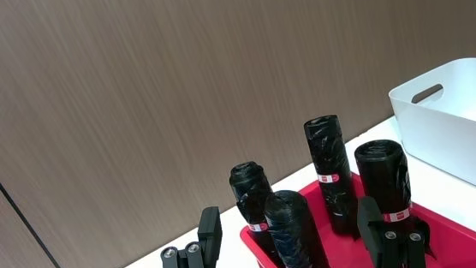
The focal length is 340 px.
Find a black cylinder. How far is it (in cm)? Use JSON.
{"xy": [292, 227], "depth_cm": 29.0}
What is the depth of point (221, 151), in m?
0.582
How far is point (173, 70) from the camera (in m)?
0.523
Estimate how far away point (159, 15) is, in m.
0.499
